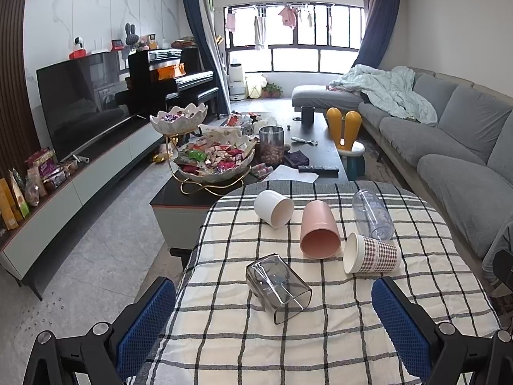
[request] right or left: where does the houndstooth paper cup located at 365,255 have to go to get to the white cup located at 272,207?
[reply] left
[request] Relative to the pink cup located at 320,237, how far left/right, up/down and forward/back is the houndstooth paper cup located at 365,255, using the camera's directions?
[reply] right 6.4 centimetres, down 2.3 centimetres and back 6.7 centimetres
[request] Would the white cup located at 272,207 be narrow enough to fit between fingers spread 20 centimetres apart?
[reply] yes
[request] Is the pink cup located at 320,237 too broad to fit between fingers with a 3 centimetres opening?
[reply] yes
